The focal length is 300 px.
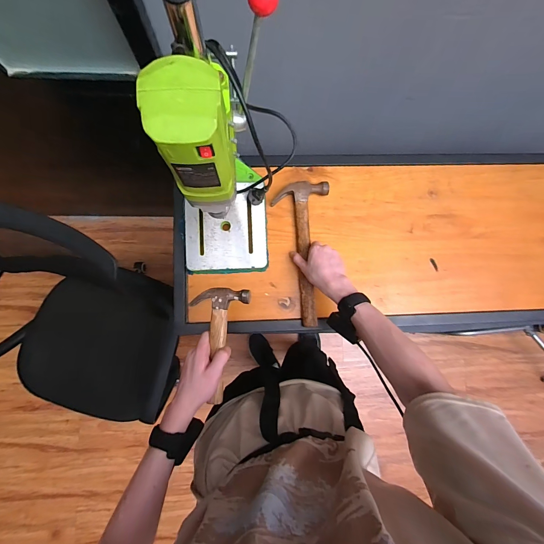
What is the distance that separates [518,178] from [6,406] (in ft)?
6.643

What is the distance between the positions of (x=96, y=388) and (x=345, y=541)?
86.2 cm

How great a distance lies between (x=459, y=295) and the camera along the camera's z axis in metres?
0.661

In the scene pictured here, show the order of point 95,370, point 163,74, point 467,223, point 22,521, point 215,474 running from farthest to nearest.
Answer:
1. point 22,521
2. point 95,370
3. point 467,223
4. point 215,474
5. point 163,74

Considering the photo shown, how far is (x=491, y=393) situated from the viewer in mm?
1387

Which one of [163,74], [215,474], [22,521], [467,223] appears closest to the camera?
[163,74]

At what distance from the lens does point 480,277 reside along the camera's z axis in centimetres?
67.5

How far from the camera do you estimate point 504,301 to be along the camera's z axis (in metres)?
0.648

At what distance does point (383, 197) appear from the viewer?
679 millimetres

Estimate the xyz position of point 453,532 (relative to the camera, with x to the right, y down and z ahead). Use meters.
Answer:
(0.153, 0.219, 0.241)

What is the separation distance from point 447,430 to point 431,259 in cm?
43.6

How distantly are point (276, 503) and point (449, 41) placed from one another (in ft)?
3.247

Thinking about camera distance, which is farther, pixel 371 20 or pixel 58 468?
pixel 58 468

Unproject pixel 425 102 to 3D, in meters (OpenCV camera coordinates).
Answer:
(0.423, -0.463, 0.836)

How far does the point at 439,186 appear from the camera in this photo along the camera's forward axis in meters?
0.704

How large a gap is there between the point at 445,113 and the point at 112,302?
109.0 centimetres

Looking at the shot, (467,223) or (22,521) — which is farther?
(22,521)

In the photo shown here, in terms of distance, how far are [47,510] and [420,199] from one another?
1.916 meters

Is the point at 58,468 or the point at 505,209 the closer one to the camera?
the point at 505,209

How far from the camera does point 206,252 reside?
63.0 cm

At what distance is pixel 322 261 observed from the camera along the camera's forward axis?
22.86 inches

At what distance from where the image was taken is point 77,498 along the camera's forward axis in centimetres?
131.2

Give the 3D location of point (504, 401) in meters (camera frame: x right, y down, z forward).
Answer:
(1.097, 0.616, 1.375)
